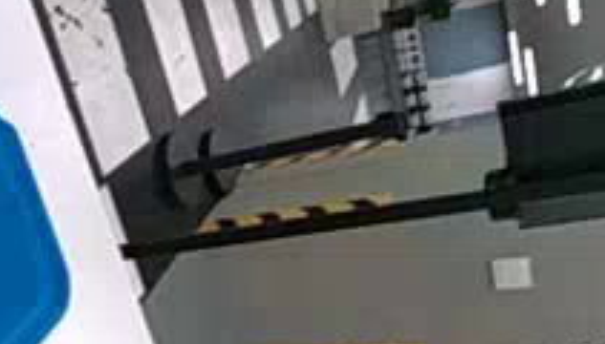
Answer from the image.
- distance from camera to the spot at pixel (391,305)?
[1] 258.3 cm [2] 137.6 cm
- 1
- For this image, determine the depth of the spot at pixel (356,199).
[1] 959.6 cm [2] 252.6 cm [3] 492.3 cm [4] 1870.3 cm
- 2
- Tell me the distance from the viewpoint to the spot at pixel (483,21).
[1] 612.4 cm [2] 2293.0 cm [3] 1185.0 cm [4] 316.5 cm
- 3
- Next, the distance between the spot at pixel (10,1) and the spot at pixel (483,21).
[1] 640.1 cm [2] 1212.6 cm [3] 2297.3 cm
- 2
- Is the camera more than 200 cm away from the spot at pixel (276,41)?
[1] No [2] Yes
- 2
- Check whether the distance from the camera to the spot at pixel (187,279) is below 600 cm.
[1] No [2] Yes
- 2
